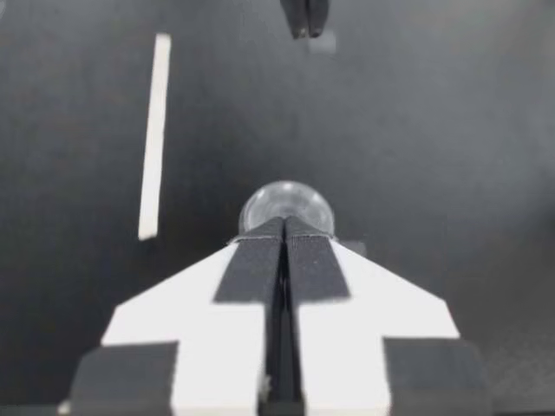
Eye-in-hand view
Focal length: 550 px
Relative to the camera, is the point at (x=367, y=230) nearer than the point at (x=379, y=37)?
yes

What depth does the camera see the spot at (x=153, y=129) at?
About 31.7 cm from the camera.

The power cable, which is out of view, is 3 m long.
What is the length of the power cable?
3 m

Say the depth of the point at (x=35, y=133).
Its depth is about 30.2 cm.

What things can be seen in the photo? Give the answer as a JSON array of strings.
["black and white gripper fingers", "clear round object", "thin white strip", "dark surface", "dark object at the top edge"]

distance the spot at (x=153, y=129) and the point at (x=35, y=133)
They're about 6.3 cm apart.

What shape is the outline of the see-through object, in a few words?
Round, like a circle.

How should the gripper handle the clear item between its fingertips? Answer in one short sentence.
Close on it gently so that it isn't crushed or knocked over.

